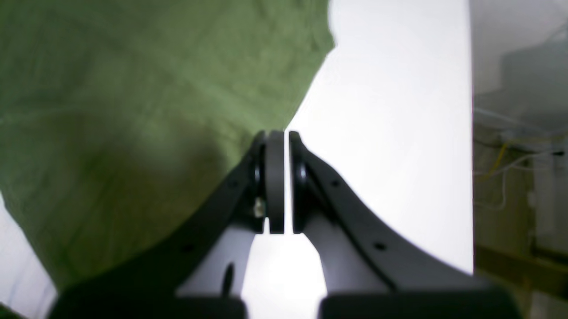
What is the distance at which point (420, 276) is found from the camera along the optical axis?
0.05 meters

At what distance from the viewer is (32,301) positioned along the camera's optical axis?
0.19 metres

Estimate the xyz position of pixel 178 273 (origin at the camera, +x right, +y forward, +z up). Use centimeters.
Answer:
(-2.2, 5.1, -2.4)

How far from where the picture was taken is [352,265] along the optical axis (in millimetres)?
61

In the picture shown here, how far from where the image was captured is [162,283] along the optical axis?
48 mm

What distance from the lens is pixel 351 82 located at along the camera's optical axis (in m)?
0.31

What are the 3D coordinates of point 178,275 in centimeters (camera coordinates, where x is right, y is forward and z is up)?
(-2.2, 5.0, -2.4)

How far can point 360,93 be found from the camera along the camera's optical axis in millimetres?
309

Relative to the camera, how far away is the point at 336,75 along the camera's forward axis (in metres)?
0.31

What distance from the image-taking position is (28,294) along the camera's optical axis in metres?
0.19

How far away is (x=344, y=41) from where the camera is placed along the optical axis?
31.8 cm

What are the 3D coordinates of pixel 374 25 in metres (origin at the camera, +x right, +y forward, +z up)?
(0.124, 0.337, 0.187)
